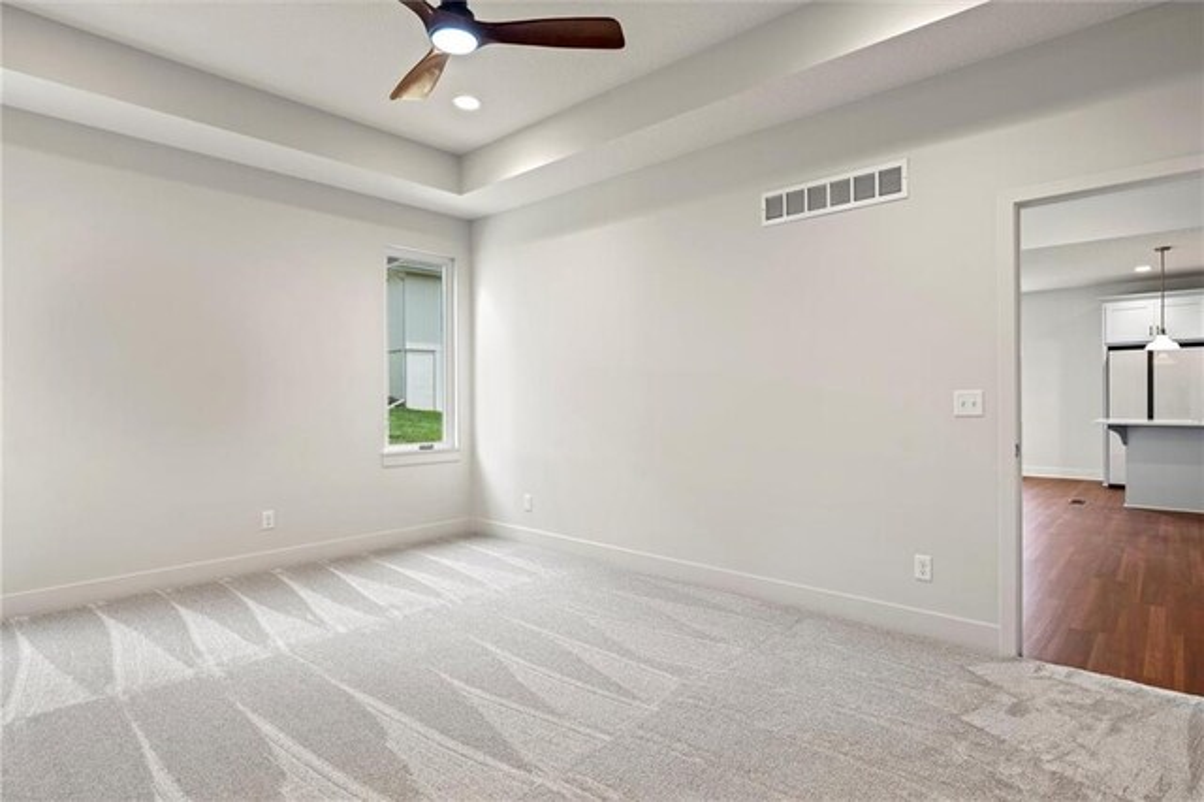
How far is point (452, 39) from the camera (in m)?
2.417
